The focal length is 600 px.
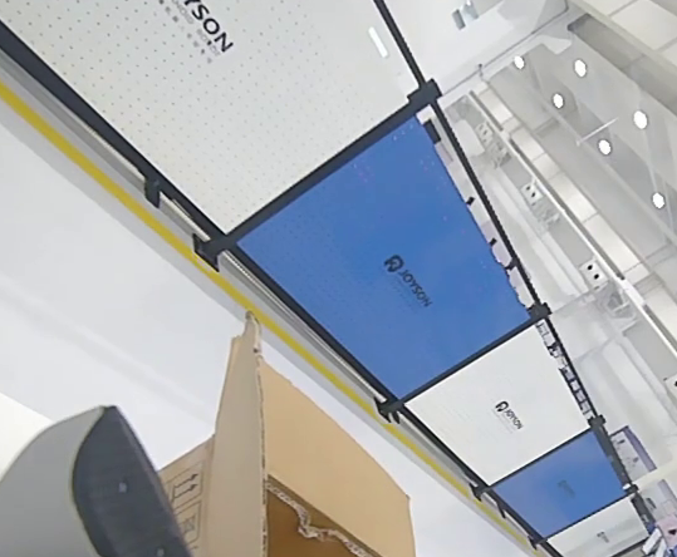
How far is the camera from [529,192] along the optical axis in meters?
9.821

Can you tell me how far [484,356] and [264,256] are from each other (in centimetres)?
141.7

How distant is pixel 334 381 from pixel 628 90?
9056 millimetres

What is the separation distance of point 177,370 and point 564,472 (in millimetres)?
3472

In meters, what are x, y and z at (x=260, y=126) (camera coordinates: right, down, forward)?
(-0.276, -0.547, 2.447)

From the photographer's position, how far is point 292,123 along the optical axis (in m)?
2.469

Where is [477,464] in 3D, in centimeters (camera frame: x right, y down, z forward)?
(98.1, 129.6, 403.4)

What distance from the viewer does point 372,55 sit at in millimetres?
2372

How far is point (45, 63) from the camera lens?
7.277 ft

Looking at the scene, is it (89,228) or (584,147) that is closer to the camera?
(89,228)

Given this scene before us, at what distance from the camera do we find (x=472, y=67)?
10.057 metres

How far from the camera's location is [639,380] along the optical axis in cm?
848.1

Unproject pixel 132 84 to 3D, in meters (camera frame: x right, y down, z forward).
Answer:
(-0.679, -0.630, 2.296)

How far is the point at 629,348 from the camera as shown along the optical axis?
8781mm

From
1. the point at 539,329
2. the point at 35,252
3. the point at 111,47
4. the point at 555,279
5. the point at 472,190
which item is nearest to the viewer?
the point at 35,252

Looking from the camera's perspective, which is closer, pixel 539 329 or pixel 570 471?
pixel 539 329

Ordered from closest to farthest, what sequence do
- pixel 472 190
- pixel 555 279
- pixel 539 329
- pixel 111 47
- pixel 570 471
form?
1. pixel 111 47
2. pixel 472 190
3. pixel 539 329
4. pixel 570 471
5. pixel 555 279

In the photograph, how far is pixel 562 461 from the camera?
4.217 m

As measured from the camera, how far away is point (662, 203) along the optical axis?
9.851 metres

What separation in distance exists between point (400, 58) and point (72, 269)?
1367mm

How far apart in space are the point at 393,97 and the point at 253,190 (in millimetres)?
653

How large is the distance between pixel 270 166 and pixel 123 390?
119.0 cm

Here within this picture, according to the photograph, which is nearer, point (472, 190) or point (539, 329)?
point (472, 190)
